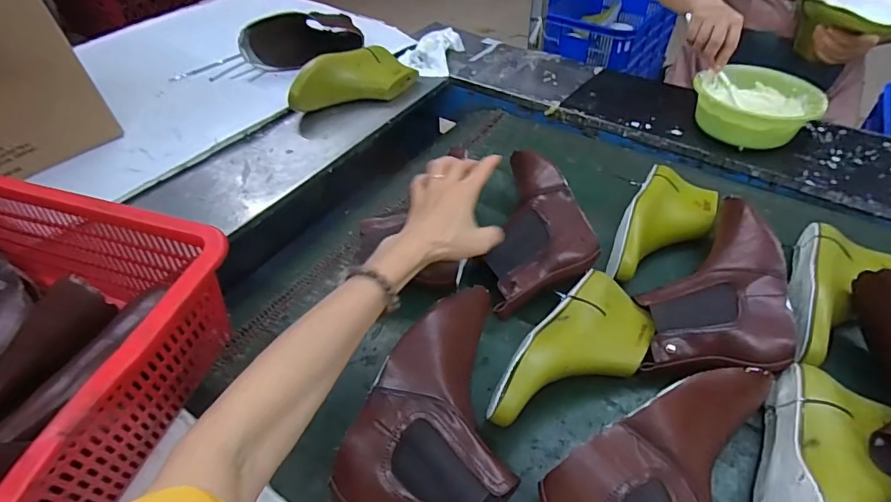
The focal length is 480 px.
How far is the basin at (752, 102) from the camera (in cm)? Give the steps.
Opposite edges: (695, 108), (827, 108)
Actual size ≈ 22.5 cm
Size in pixels = 827 − 695 = 132 px
Depth = focal length × actual size / size in pixels = 480 × 22.5 / 132 = 81.8 cm
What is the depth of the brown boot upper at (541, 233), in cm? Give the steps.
Opposite edges: (515, 150), (515, 311)
Actual size ≈ 21.6 cm
Size in pixels = 311 − 150 = 161 px
Depth = focal length × actual size / size in pixels = 480 × 21.6 / 161 = 64.4 cm
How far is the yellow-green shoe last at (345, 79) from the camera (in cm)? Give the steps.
Opposite edges: (287, 95), (418, 75)
Actual size ≈ 25.3 cm
Size in pixels = √((418 − 287)² + (95 − 75)²) = 133 px
Depth = focal length × actual size / size in pixels = 480 × 25.3 / 133 = 91.3 cm
